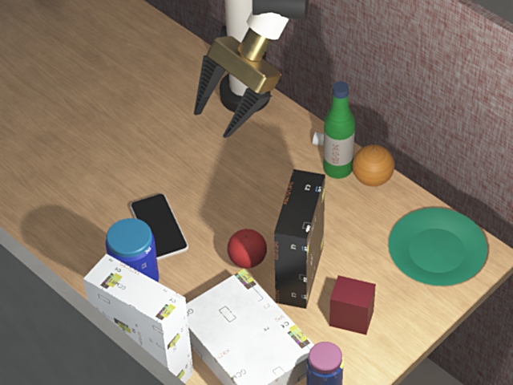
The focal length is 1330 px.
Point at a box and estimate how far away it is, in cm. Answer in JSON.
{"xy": [143, 312], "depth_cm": 217.2}
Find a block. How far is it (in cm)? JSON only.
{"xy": [352, 305], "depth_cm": 235.4}
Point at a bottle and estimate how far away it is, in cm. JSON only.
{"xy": [339, 134], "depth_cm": 255.0}
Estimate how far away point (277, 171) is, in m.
2.668
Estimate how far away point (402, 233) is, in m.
2.545
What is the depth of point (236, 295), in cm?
240.2
